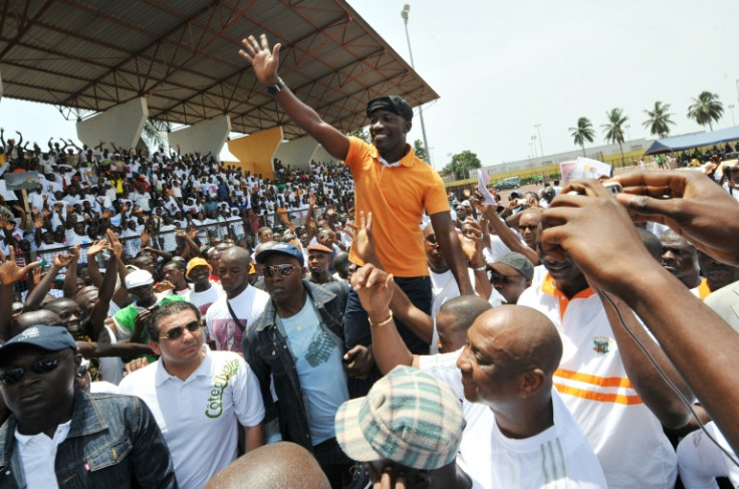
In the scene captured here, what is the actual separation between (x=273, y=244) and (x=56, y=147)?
12.5 metres

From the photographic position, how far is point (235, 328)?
353cm

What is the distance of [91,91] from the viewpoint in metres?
15.5

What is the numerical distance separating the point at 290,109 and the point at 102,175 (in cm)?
1226

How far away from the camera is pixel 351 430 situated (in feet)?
4.22

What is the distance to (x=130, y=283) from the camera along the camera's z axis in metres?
4.11

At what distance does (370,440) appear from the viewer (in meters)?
1.19

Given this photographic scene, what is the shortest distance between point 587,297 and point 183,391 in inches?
86.8

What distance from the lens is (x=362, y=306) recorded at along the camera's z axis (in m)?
2.21

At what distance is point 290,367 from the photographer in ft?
8.16

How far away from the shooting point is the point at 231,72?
16172 mm

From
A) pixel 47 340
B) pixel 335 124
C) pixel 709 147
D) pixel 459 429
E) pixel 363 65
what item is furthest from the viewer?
pixel 709 147

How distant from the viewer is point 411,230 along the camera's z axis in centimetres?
270

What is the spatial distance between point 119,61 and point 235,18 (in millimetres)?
4867

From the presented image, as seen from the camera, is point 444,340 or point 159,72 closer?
point 444,340

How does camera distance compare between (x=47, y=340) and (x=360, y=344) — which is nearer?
(x=47, y=340)

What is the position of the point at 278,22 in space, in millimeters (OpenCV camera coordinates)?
(-2794, -6822, 12789)

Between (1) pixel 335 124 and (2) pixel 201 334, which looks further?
(1) pixel 335 124

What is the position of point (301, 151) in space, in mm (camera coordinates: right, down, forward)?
(-4259, -5868, 26141)

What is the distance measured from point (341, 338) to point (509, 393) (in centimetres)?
140

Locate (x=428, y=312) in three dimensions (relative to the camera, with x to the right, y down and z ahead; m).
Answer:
(0.41, 0.48, 2.91)

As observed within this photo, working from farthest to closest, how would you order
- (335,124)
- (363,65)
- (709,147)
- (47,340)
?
1. (709,147)
2. (335,124)
3. (363,65)
4. (47,340)

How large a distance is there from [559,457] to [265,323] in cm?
181
